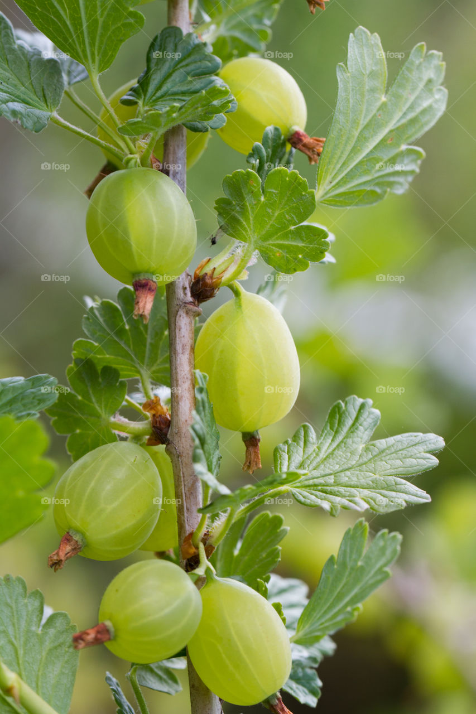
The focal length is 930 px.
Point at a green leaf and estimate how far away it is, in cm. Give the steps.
Position in the image: (378, 122)
Edges: (345, 206), (418, 44)
Size in the image = √((418 − 345)² + (206 − 44)²) = 178 px
True size ≈ 2.6 cm
Depth = focal length × true size / size in the image = 930 × 2.6 / 178 = 13.6 cm
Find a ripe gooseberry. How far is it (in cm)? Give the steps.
Position in the image: (248, 363)
Edges: (241, 288), (258, 466)
Size in the image = √((258 − 241)² + (466 − 288)²) = 179 px
True size ≈ 2.5 cm
Depth = focal length × true size / size in the image = 930 × 2.5 / 179 = 13.0 cm
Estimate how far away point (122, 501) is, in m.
0.12
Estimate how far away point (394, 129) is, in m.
0.14
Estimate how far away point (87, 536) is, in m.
0.12
